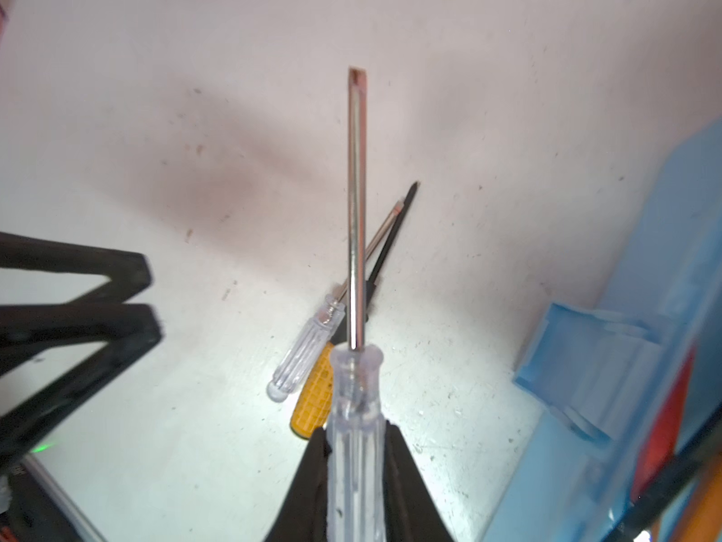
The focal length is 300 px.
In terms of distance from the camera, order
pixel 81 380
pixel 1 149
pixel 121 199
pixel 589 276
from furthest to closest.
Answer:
pixel 1 149 > pixel 121 199 > pixel 589 276 > pixel 81 380

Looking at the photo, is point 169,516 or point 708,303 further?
point 169,516

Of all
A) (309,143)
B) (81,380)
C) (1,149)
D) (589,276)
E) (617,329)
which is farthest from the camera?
(1,149)

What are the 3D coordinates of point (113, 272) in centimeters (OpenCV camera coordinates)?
(-10.4, 0.0, 12.3)

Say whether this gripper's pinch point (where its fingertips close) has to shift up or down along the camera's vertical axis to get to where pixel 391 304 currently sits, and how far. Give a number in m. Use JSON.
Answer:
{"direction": "up", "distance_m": 0.030}

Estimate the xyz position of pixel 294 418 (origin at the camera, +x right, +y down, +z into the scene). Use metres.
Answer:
(-0.041, 0.083, 0.182)

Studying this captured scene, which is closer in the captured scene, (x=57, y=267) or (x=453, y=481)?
(x=57, y=267)

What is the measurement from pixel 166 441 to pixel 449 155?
282mm

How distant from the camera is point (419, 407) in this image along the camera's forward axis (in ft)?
0.608

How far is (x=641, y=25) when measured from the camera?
17.0cm

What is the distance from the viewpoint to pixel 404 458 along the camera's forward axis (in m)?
0.071

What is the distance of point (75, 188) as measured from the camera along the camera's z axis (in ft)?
0.883

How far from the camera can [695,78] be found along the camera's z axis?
0.163 m

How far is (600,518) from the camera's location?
10.0 centimetres

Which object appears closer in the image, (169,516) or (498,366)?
(498,366)

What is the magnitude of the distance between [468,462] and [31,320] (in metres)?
0.202

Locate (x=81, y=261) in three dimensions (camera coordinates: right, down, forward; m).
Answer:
(-0.110, -0.004, 0.115)

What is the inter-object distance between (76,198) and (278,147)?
206mm

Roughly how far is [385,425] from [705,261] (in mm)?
112

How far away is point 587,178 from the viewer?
0.172 metres

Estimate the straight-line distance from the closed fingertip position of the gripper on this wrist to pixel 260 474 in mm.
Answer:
155

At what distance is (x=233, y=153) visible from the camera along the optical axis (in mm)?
229

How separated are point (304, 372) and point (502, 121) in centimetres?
19.0

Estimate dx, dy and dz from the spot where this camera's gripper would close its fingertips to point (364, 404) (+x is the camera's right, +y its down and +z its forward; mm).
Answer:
(5, -15, -10)

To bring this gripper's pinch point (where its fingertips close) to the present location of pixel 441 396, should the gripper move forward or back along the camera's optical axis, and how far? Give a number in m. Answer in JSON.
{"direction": "forward", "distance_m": 0.088}

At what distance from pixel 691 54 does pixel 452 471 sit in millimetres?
247

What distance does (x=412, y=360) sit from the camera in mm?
188
